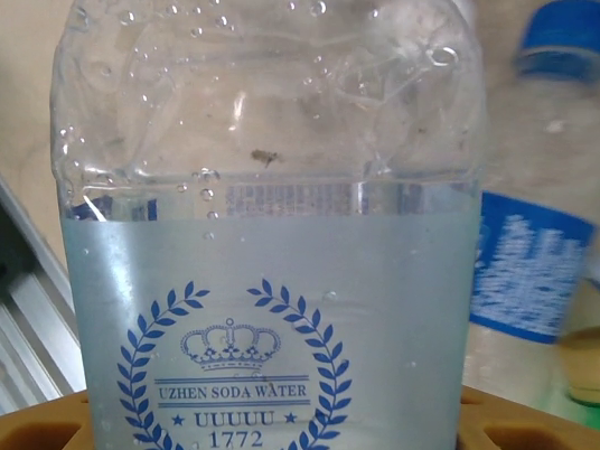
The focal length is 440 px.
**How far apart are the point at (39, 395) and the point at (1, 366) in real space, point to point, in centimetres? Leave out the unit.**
3.1

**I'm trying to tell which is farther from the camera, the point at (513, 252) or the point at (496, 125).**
point at (496, 125)

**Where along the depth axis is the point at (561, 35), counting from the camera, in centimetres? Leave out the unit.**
15.4

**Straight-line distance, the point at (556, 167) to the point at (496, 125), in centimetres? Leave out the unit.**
2.9

